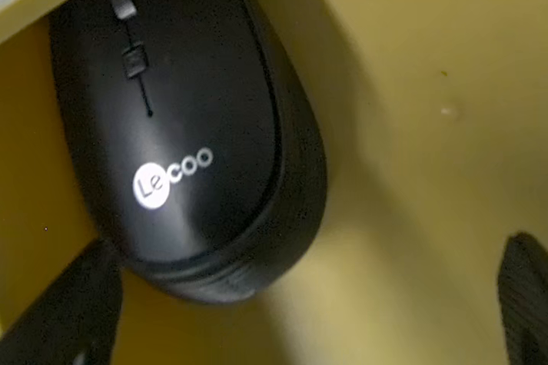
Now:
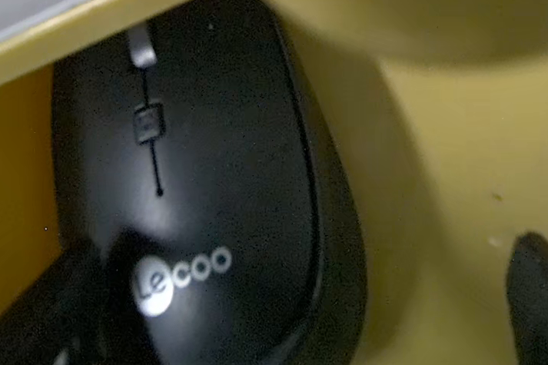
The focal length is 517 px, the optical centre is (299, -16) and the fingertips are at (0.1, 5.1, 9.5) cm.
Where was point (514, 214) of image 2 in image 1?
[461, 84]
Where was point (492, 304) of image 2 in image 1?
[446, 156]
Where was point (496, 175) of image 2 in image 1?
[441, 58]
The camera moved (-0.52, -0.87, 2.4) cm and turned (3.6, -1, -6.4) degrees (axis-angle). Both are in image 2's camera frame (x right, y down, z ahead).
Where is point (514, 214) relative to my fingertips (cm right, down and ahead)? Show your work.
Match in image 1: (461, 84)
Lens distortion: small, but non-square pixels can throw off triangulation
Estimated depth ≈ 11.0 cm
Right of the camera ≈ 4.6 cm
Down from the camera ≈ 4.6 cm
From the fingertips = (right, down, depth) - fingertips = (4.6, 4.6, 11.0) - (0.1, 5.1, 9.5) = (4.5, -0.5, 1.5) cm
Between the fingers? no
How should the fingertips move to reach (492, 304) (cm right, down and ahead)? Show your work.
Match in image 1: (446, 156)
Lens distortion: small
Without the rotation = (446, 156) rotated by (-3.6, 1, 6.4) degrees = (437, 210)
Shift in y = 210 - 304 = -94 px
Pixels from centre = 210 - (-16) = 226 px
Depth = (focal length * move down - pixels from centre * move ahead) / shift = (517 * (-0.87) - 226 * 2.4) / (-94) = (-449.79 - 542.4) / (-94) = -992.19 / (-94) = 10.6 cm
Right of the camera ≈ 4.0 cm
Down from the camera ≈ 6.1 cm
From the fingertips = (right, down, depth) - fingertips = (4.0, 6.1, 10.6) - (0.1, 5.1, 9.5) = (3.9, 1.0, 1.1) cm
Between the fingers? maybe
